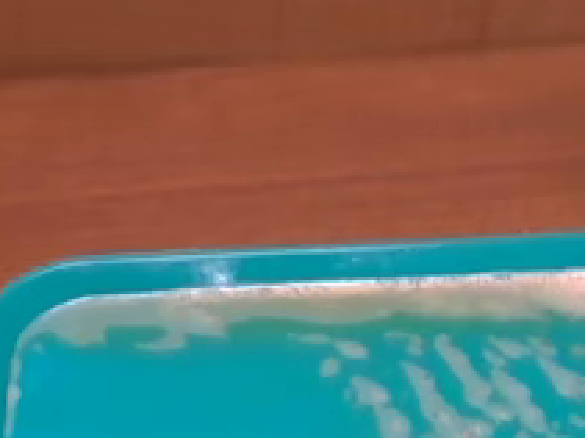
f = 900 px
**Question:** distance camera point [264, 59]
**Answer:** The camera is 63.4 centimeters from point [264, 59].

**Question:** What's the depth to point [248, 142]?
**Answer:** That's 52.7 centimeters.

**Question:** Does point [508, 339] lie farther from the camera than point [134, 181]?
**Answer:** No

